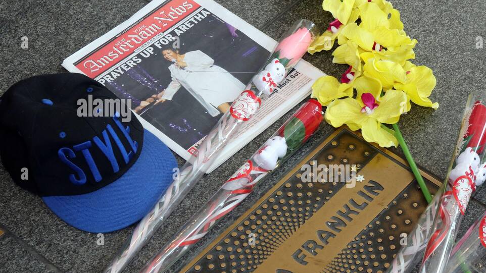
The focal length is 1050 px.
**please estimate depth for the newspaper**
1.83 m

**What is the distance between the brass plaque seen at (286, 268) and the cap brim seen at (120, 192), measured point to point?**
0.28 m

**What's the z-distance of the red and white striped wrapper seen at (194, 170) from the camera?**
1.70 m

**From where this photo was taken, how far away is the brass plaque seen at (286, 268)?**
1.62 m

**I'd like to know the distance between the green flower stem seen at (467, 272) and the newspaper seen at (188, 69).**
0.61 m

